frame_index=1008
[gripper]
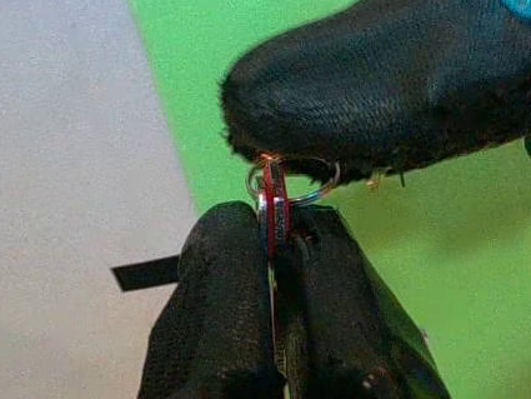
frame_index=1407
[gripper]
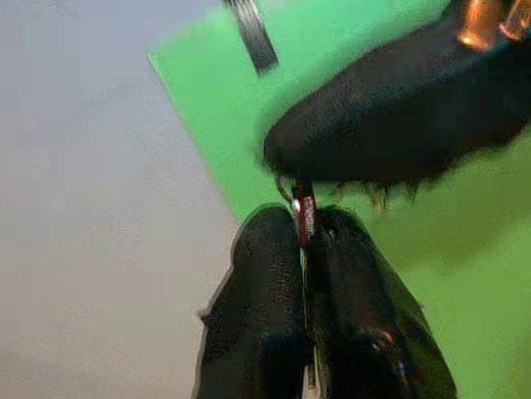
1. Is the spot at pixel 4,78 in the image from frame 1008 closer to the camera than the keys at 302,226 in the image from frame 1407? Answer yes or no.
no
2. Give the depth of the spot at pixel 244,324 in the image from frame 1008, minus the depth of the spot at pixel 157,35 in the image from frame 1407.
-23.3 centimeters
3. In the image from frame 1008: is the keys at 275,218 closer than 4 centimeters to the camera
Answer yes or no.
no
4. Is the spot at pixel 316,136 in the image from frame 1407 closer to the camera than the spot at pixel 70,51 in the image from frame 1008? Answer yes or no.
yes
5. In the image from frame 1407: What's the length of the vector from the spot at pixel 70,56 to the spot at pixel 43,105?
around 4.4 centimeters
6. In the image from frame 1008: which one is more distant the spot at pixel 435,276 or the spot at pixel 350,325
the spot at pixel 435,276
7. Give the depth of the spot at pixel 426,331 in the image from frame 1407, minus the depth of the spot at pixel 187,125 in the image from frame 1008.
-21.8 centimeters
